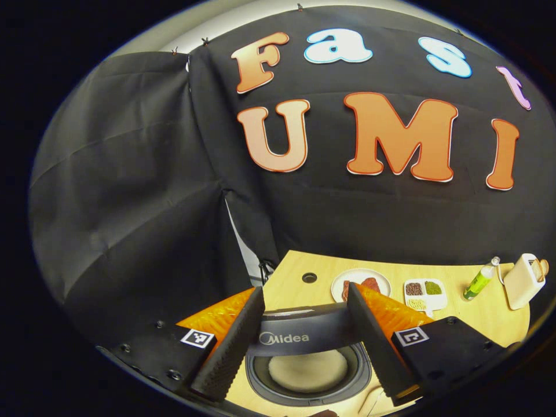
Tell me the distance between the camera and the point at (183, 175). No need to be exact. 75 centimetres
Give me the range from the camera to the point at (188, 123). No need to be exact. 74 centimetres
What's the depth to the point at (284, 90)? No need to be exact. 54 centimetres
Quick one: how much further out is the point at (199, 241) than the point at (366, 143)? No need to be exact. 38 centimetres
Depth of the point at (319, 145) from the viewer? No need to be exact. 57 centimetres
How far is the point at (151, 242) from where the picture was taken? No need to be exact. 58 centimetres
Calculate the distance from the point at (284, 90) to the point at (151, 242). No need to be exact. 80 centimetres
